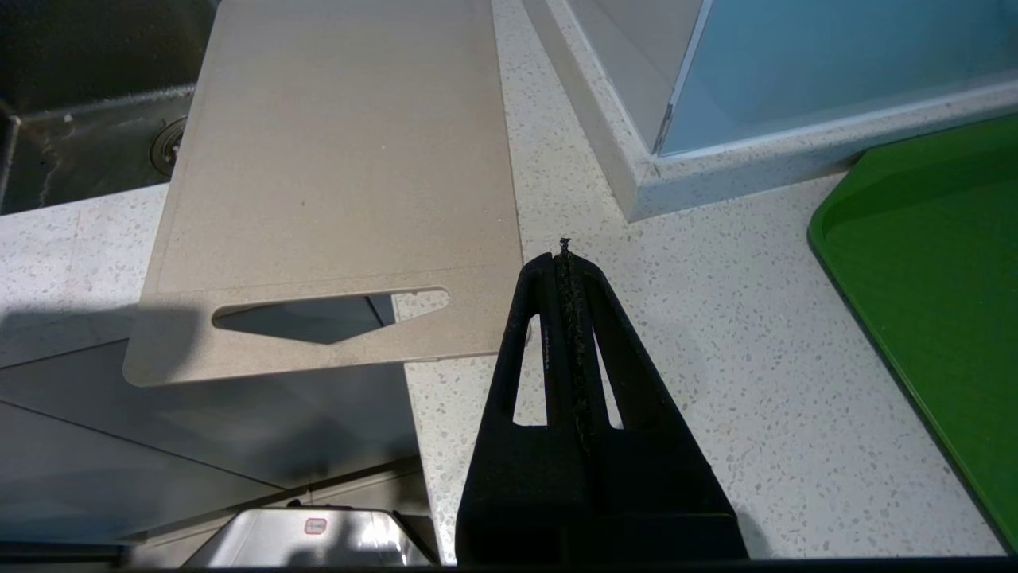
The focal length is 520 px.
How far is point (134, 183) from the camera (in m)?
0.647
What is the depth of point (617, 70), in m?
0.337
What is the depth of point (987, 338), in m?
0.308
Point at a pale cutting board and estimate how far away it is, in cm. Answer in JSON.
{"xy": [340, 197], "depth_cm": 36.3}
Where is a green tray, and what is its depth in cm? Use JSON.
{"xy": [913, 225], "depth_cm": 34.7}
